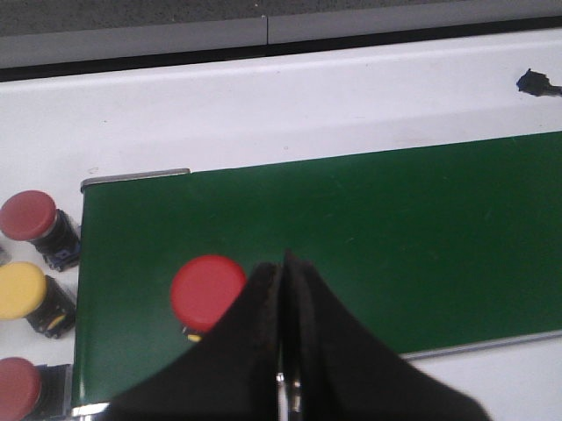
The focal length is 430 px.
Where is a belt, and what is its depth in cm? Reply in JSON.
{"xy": [421, 238], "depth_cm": 30.6}
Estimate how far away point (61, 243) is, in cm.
32.9
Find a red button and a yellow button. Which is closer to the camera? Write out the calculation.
Red button: pixel (208, 290), depth: about 24.1 cm
Yellow button: pixel (22, 294), depth: about 27.5 cm
Depths: 24.1 < 27.5
Closer: red button
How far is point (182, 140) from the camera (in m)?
0.413
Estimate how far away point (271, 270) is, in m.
0.113
